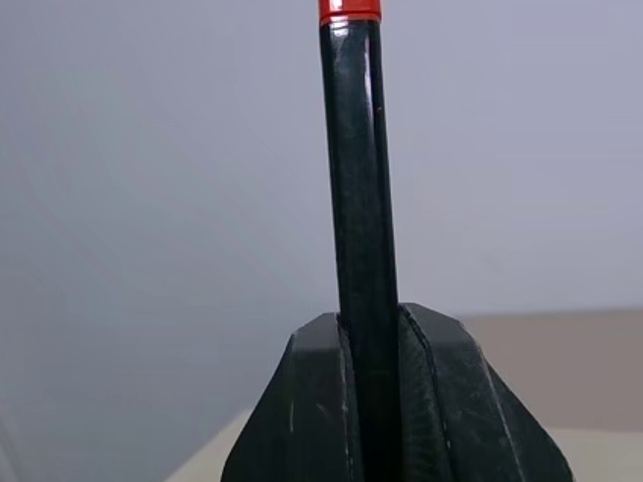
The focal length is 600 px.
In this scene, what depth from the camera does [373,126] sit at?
0.304 feet

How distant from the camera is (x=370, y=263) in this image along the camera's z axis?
0.09m

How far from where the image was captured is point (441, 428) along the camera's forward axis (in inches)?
2.57

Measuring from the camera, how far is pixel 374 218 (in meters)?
0.09

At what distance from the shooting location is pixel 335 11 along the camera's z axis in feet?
0.31

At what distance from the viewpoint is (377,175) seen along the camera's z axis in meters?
0.09

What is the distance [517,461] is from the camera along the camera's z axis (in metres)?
0.06

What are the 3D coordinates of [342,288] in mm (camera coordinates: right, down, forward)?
(3, 7, 92)

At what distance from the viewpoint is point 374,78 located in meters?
0.09

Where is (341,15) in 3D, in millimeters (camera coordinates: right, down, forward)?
(3, -35, 94)

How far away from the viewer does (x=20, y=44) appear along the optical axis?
77.9 centimetres
